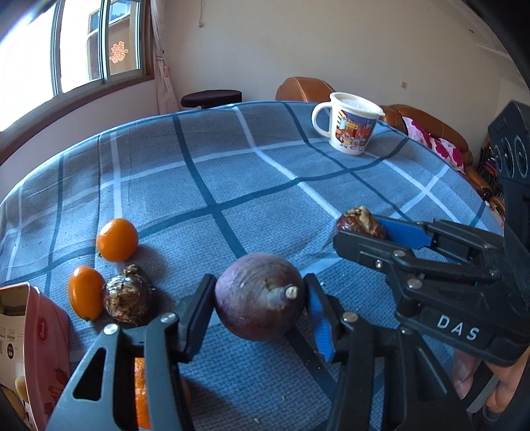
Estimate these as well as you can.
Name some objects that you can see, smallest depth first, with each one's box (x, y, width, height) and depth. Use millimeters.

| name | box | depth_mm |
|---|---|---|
| white printed mug | [312, 92, 73, 63] | 268 |
| brown leather sofa | [276, 77, 216, 124] | 1041 |
| dark round stool | [181, 90, 61, 19] | 1539 |

